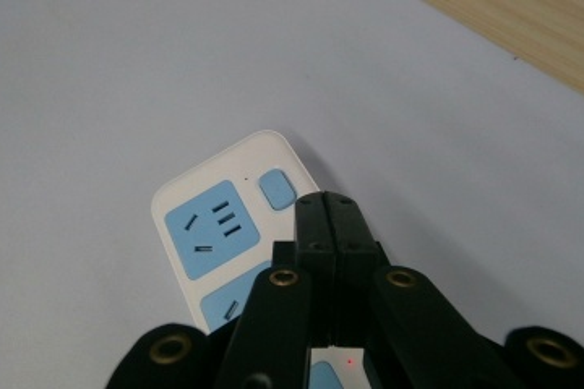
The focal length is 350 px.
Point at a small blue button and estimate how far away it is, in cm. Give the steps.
Pixel: (278, 188)
Opposite edges: (265, 196), (289, 183)
Size in the image = sqrt((289 - 265)**2 + (196 - 183)**2) = 27 px
Actual size ~ 1.2 cm
Distance = focal length * actual size / size in the image = 350 * 1.2 / 27 = 15.6 cm
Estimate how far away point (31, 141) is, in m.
0.228
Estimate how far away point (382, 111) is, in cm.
18.9
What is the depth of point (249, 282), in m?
0.139
